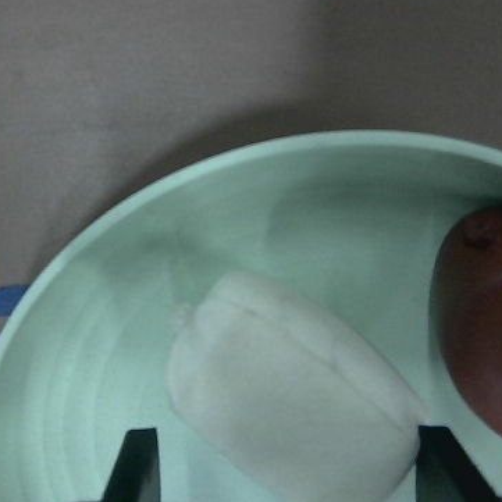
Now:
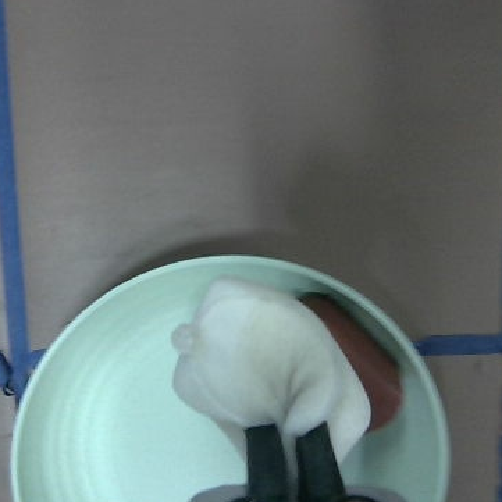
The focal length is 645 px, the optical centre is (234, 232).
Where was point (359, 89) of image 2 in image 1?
out of view
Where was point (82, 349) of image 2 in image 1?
[81, 291]
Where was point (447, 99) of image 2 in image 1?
out of view
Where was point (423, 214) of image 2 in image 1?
out of view
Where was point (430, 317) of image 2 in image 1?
out of view
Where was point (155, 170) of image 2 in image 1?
out of view
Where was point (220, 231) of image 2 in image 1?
[327, 77]
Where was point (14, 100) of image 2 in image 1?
out of view
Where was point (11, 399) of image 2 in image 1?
out of view
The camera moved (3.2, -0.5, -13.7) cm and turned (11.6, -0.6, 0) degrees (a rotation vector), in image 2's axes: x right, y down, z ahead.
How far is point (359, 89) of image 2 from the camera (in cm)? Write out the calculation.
In image 1: out of view, so can't triangulate
Depth ≈ 29.5 cm
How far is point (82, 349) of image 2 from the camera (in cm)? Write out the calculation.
In image 1: (81, 291)
Lens distortion: small
With the camera's turn undone = (81, 291) rotated by (-11.6, 0.6, 0) degrees = (82, 427)
Disparity in y = 427 - 349 = 78 px
Pixels from centre = 427 - 232 = 195 px
Depth = (focal length · move down - pixels from centre · move ahead) / disparity = (645 · (-0.5) - 195 · (-13.7)) / 78 = (-322.5 - (-2671.5)) / 78 = 2349 / 78 = 30.1 cm
